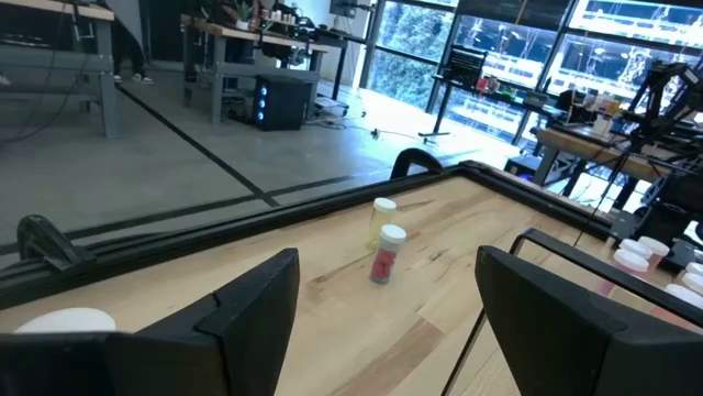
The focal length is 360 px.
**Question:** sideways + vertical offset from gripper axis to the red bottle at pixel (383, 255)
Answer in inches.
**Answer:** right by 0.8, down by 5.1

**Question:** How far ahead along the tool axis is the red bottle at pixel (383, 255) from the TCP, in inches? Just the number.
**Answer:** 9.4

